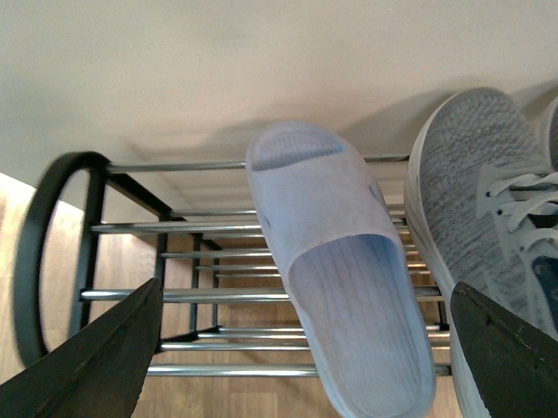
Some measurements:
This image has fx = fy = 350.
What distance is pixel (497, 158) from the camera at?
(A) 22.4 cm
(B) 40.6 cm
A

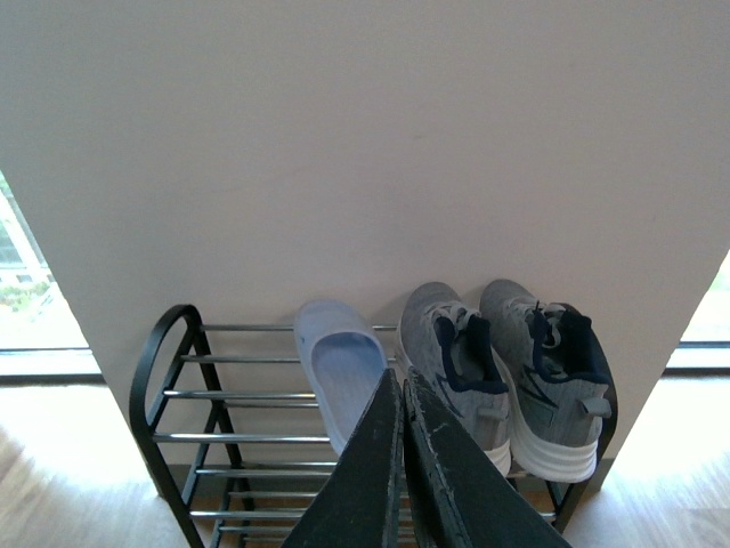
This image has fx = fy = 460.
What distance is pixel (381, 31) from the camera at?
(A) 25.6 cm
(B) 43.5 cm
B

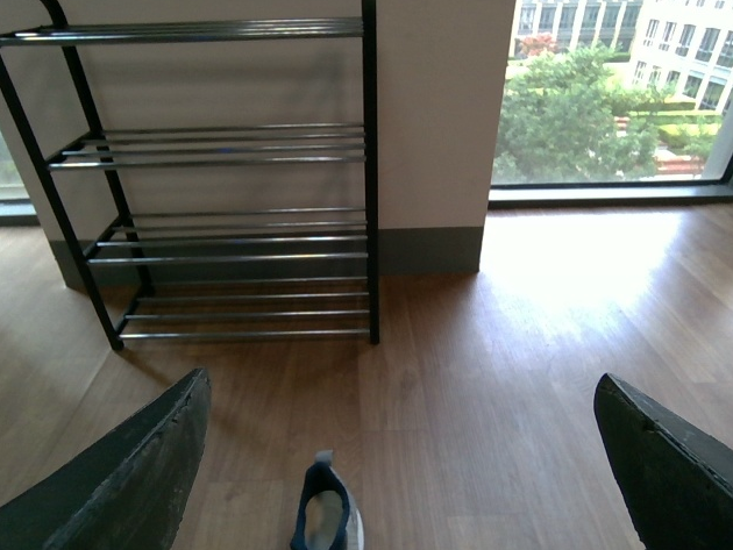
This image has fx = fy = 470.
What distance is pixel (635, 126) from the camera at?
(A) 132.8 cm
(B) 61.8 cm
A

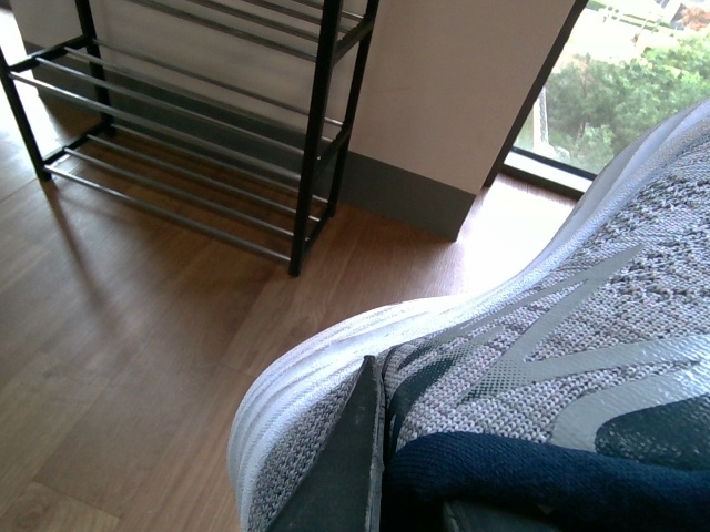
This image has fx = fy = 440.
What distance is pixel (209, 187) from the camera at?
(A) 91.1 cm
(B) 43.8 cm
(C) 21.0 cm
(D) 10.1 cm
A

